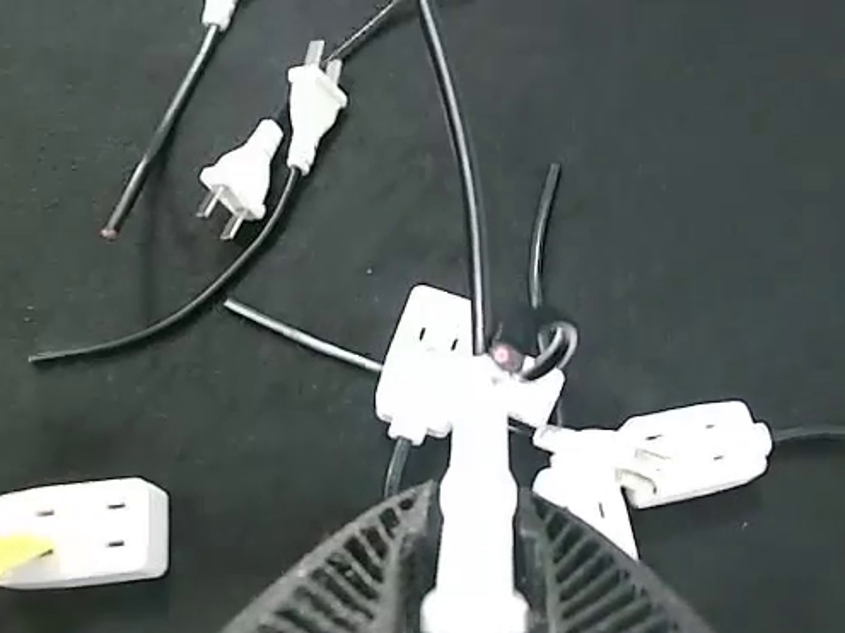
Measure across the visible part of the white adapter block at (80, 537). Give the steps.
Actual size ≈ 3.1 cm
Edge pixels: (75, 483), (85, 583)
Size in the image = sqrt((85 - 75)^2 + (583 - 483)^2) = 100 px
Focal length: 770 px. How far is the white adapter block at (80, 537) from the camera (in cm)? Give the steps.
Depth = focal length * actual size / size in the image = 770 * 3.1 / 100 = 23.9 cm
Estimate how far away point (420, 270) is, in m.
0.302
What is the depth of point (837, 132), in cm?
34.3
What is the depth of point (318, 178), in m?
0.310
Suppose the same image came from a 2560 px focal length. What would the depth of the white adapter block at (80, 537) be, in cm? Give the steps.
Depth = focal length * actual size / size in the image = 2560 * 3.1 / 100 = 79.4 cm
